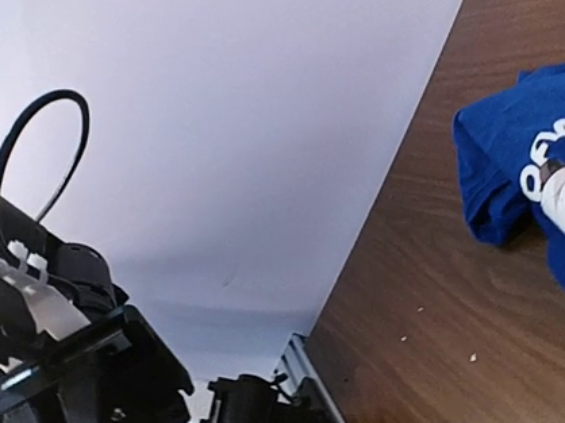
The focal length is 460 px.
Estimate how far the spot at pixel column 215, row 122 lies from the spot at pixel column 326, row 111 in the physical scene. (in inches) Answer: 6.3
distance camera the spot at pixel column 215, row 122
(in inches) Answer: 24.7
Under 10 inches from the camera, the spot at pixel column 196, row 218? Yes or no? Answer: No
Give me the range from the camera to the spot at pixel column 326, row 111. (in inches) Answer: 25.8
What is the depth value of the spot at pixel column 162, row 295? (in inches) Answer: 26.0
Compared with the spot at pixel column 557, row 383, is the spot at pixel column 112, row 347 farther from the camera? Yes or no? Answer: No
